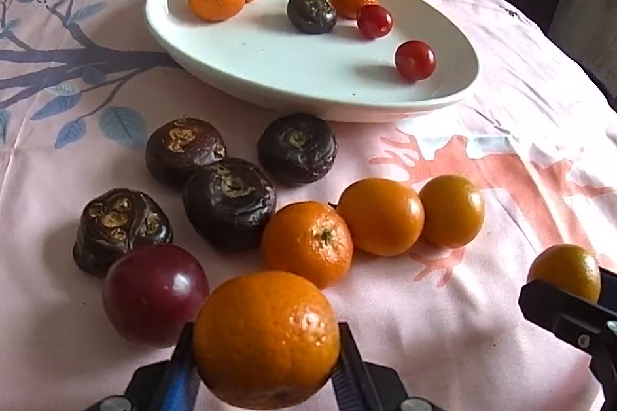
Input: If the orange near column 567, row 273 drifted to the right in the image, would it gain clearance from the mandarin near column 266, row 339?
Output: yes
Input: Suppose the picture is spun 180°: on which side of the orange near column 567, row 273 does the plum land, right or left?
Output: right
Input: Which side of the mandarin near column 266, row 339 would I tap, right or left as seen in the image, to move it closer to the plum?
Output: right
